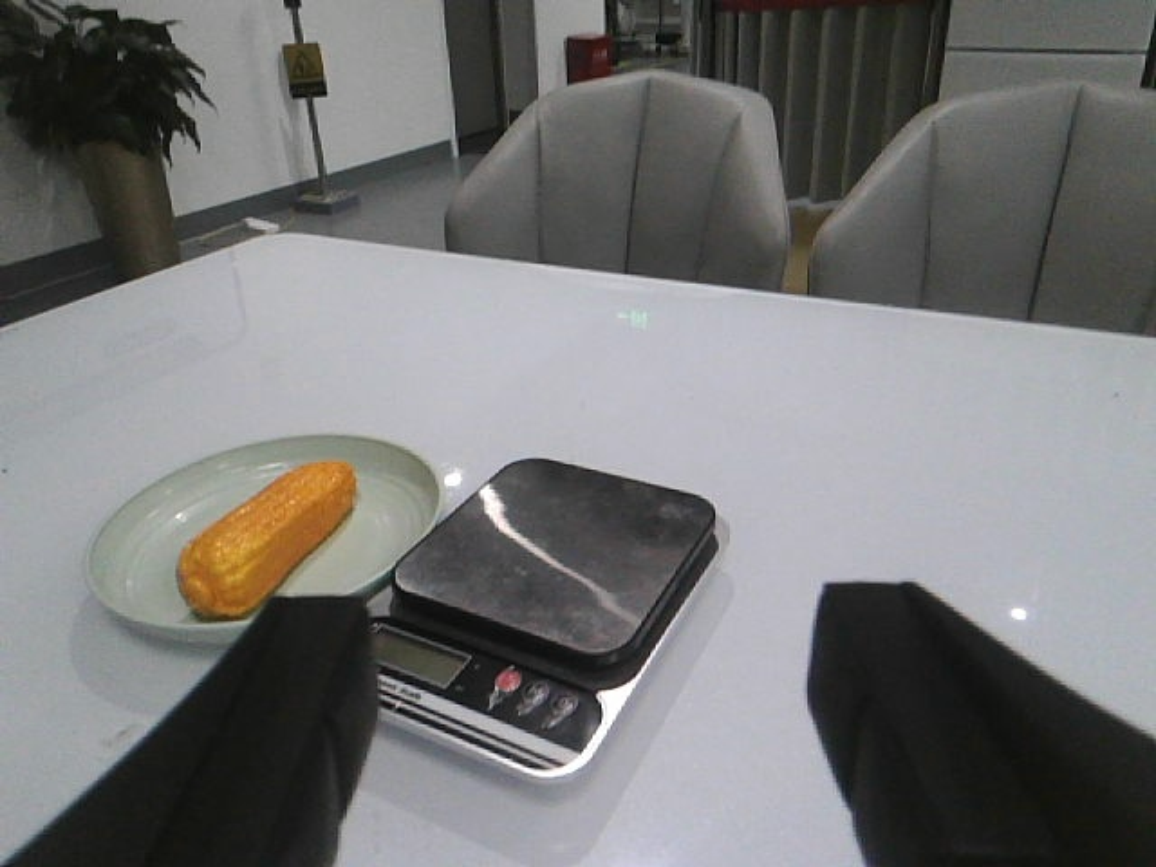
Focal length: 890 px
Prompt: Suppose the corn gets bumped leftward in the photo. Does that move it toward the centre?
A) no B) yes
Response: A

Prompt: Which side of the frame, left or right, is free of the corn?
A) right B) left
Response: A

